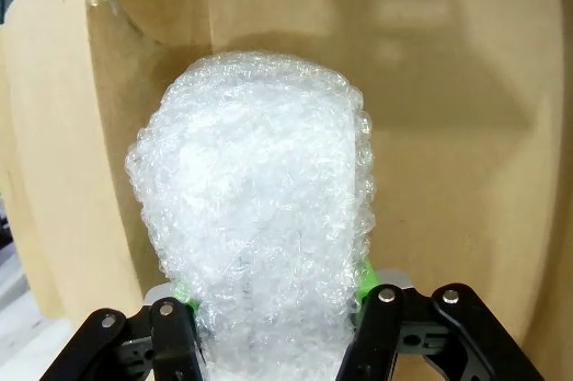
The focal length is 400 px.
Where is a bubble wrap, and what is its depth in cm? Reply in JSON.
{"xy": [250, 162], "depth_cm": 9.8}
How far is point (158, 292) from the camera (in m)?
0.116
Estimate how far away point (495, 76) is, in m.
0.166
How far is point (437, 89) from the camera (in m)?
0.175
